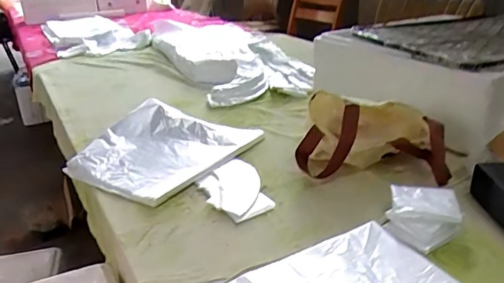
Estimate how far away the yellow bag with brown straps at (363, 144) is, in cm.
75.4
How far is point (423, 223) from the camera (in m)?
0.599
